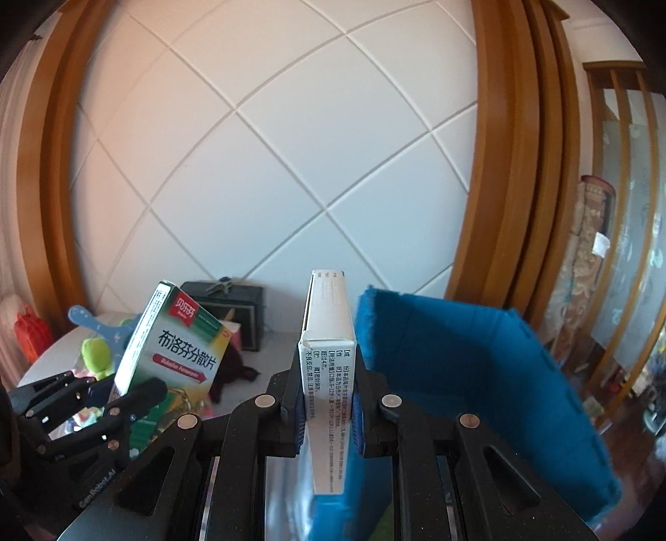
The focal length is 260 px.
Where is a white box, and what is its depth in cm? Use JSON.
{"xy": [327, 346], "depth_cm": 8.5}
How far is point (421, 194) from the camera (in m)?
0.736
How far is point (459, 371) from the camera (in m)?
0.626
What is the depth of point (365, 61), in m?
0.552
